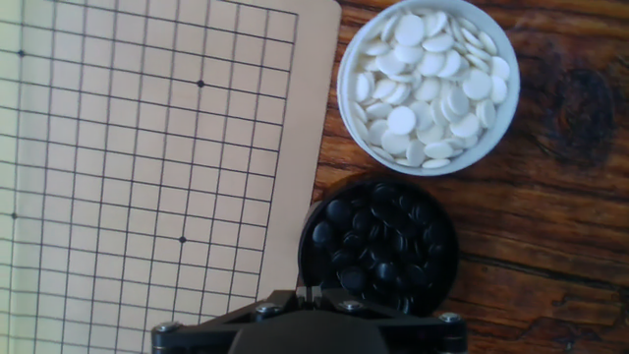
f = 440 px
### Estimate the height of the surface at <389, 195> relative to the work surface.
1.7 inches

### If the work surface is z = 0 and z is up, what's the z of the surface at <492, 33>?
1.7 inches

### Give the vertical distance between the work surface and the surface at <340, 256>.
1.5 inches

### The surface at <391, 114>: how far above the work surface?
1.7 inches

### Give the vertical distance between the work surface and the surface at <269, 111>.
0.0 inches

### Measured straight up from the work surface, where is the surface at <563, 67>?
0.0 inches

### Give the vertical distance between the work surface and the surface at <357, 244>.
1.4 inches

